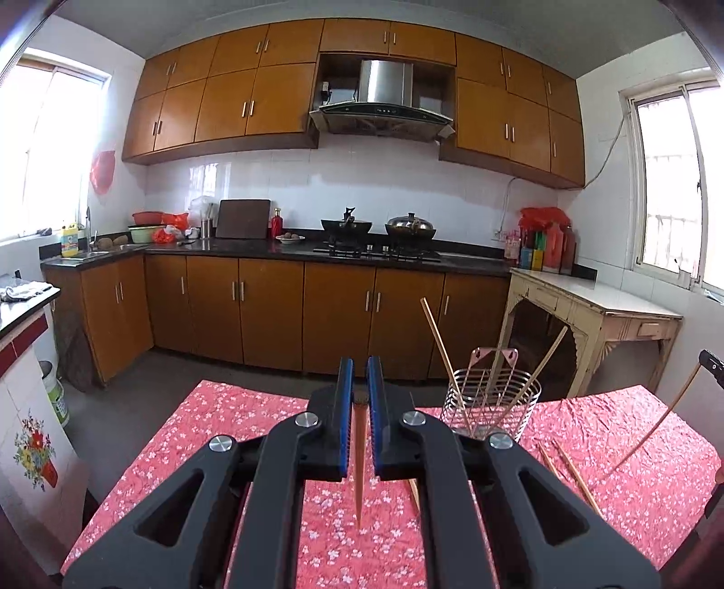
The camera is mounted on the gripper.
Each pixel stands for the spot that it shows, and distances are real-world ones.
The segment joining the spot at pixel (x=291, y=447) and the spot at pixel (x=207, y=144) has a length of 203 centimetres.
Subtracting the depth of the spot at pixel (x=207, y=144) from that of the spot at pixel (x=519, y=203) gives 40 centimetres.
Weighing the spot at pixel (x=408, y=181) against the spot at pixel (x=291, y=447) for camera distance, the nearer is the spot at pixel (x=291, y=447).
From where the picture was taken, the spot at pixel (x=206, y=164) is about 179 centimetres away.
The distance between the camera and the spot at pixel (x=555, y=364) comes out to 109 centimetres.
